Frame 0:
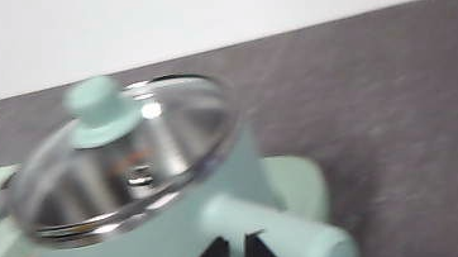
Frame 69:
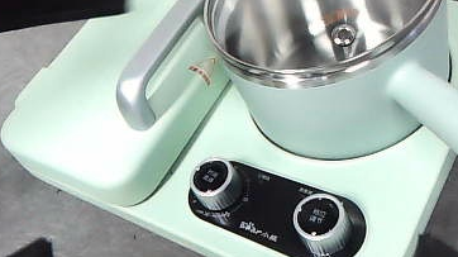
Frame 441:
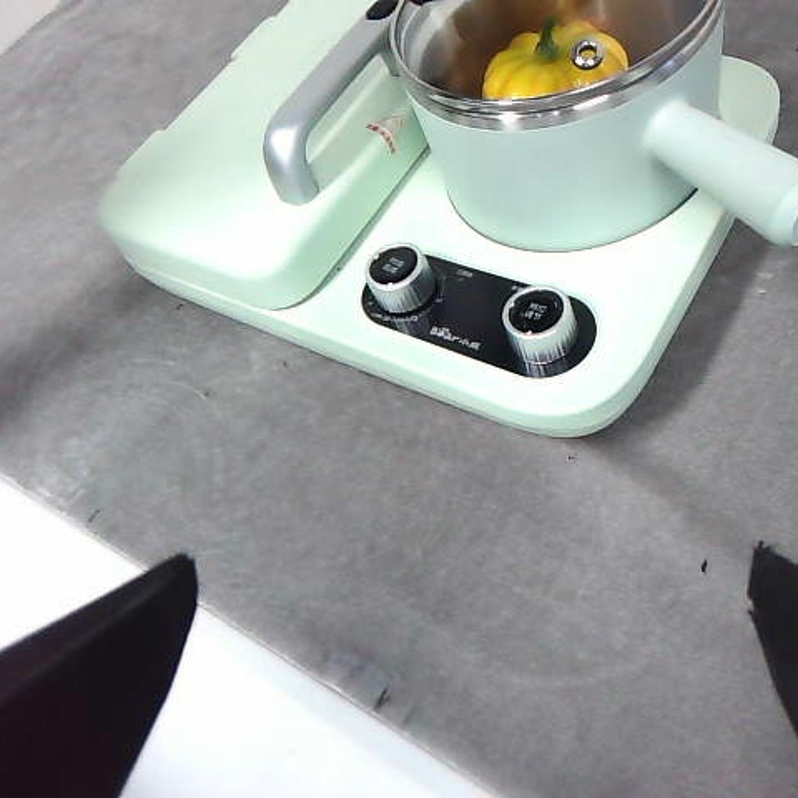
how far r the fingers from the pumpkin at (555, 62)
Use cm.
33.7 centimetres.
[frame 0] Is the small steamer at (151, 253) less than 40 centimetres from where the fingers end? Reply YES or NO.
YES
